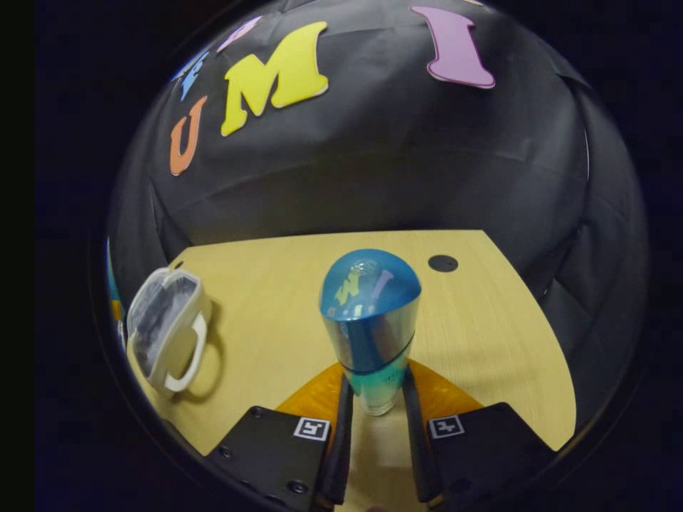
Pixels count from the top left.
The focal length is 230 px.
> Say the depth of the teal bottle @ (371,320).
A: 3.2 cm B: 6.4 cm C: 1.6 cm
B
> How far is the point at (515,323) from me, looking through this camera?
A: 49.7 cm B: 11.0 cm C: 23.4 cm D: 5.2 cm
C
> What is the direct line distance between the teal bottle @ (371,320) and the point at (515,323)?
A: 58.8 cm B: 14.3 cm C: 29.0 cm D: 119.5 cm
C
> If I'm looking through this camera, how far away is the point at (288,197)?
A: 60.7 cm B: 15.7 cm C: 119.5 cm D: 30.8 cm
A
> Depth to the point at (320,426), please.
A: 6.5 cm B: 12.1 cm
A
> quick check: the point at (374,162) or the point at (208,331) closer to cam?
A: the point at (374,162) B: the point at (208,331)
B
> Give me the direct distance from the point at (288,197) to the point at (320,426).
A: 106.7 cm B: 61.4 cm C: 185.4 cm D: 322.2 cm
B
